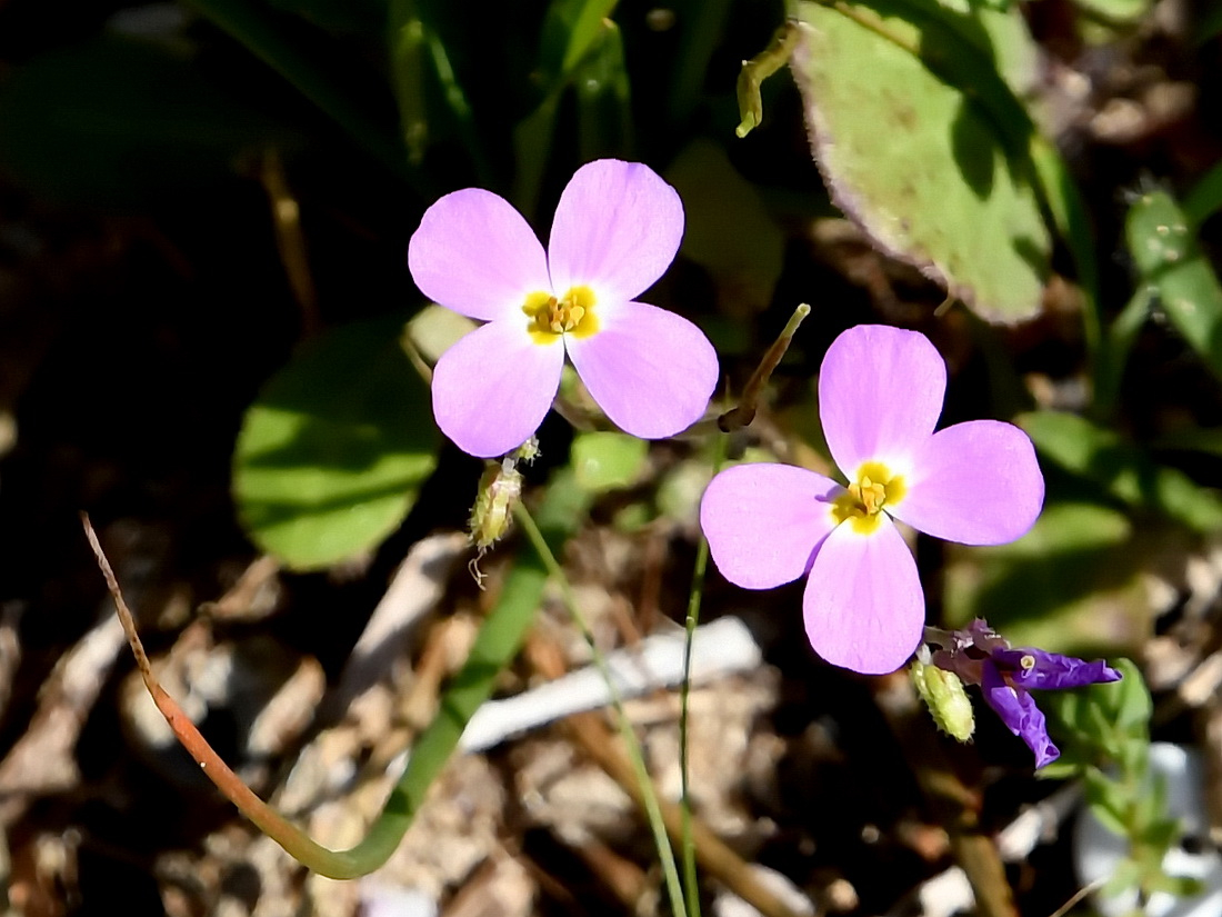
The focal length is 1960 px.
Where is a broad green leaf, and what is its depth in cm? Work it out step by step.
Location: (333, 447)
Edges: (282, 559), (398, 319)
Apparent span = √((398 - 282)² + (559 - 319)²) = 267 px
True span ≈ 1.8 cm
Distance = focal length × true span / apparent span = 1960 × 1.8 / 267 = 13.2 cm
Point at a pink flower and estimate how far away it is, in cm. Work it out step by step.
Location: (877, 494)
Edges: (771, 587), (944, 367)
Apparent span = √((944 - 771)² + (587 - 367)²) = 280 px
True span ≈ 1.6 cm
Distance = focal length × true span / apparent span = 1960 × 1.6 / 280 = 11.2 cm
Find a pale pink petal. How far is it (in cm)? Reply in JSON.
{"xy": [974, 485], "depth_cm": 10.9}
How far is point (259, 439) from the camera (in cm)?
13.4
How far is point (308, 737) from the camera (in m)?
0.137
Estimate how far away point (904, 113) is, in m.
0.125
